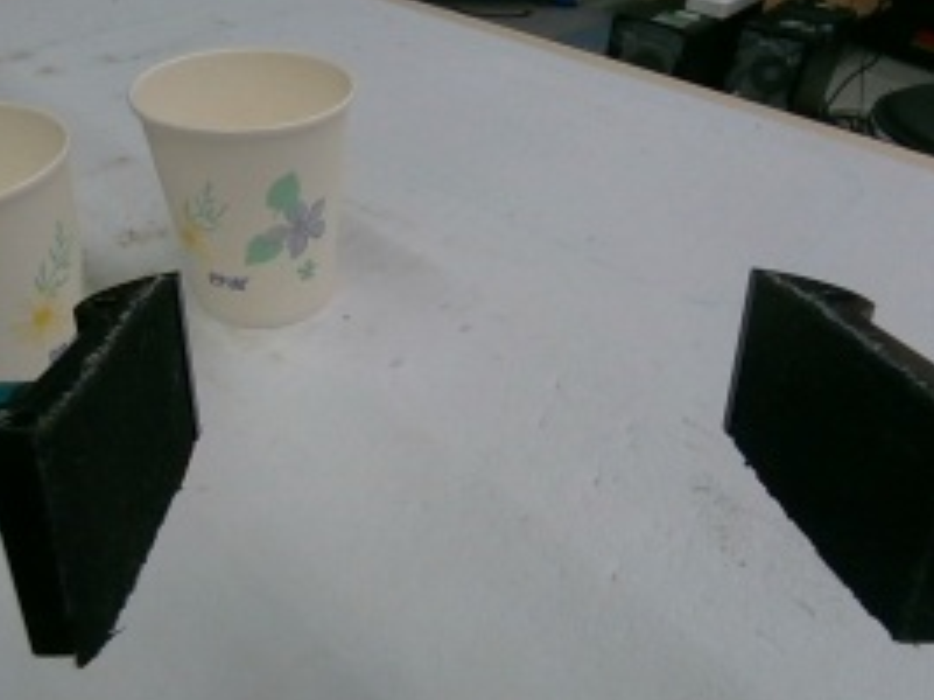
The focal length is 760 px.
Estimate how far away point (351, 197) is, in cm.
35.7
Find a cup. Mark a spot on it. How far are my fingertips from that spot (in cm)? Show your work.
Where the fingertips would meet: pixel (461, 404), depth ≈ 11.2 cm
Cup: pixel (239, 110), depth ≈ 28.1 cm
Forward = object depth - fingertip depth = 28.1 - 11.2 = 16.9 cm
Right of the fingertips ≈ -6.9 cm
Down from the fingertips ≈ -9.9 cm
Total distance = √(forward² + right² + down²) = √(16.9² + (-6.9)² + (-9.9)²) = 20.8 cm
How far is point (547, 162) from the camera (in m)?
0.389
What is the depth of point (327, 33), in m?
0.536
